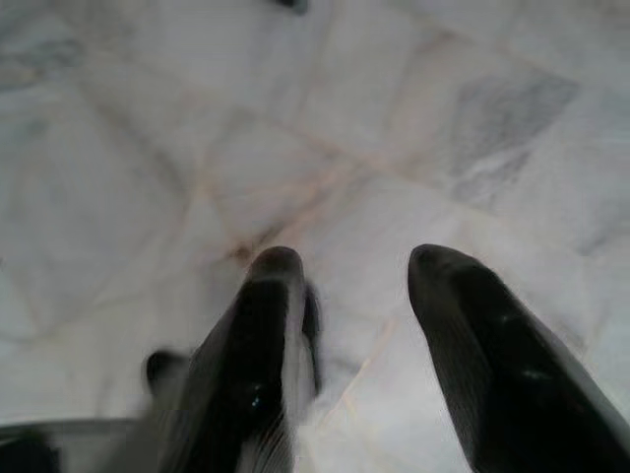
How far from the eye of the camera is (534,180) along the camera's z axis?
618 millimetres

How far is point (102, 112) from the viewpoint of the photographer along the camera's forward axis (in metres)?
0.833

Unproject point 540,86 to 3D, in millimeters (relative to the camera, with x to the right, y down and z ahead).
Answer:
(358, -238, 630)

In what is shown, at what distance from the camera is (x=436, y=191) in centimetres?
62.7

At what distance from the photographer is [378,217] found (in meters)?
0.631

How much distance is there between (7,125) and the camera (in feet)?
2.836

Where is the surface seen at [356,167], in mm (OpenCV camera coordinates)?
(65, -109, 638)

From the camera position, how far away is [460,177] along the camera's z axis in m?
0.626

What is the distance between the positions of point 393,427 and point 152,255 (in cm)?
47.9

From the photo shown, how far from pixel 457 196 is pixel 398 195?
9.2cm

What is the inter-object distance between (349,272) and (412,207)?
0.470 feet

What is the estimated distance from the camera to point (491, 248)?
61.6 centimetres

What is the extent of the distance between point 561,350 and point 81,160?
36.99 inches

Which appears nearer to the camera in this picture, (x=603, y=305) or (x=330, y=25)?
(x=603, y=305)

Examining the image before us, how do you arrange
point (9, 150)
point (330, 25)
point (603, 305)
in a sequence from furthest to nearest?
point (9, 150)
point (330, 25)
point (603, 305)

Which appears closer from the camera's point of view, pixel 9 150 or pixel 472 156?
pixel 472 156

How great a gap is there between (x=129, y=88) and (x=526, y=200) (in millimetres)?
793

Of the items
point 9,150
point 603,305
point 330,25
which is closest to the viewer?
point 603,305

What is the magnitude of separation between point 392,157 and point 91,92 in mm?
669

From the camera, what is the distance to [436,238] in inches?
24.52

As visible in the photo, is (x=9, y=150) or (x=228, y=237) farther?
(x=9, y=150)

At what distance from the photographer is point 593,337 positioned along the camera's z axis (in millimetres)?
596

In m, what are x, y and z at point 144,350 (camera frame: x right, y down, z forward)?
(-0.282, 0.188, 0.648)
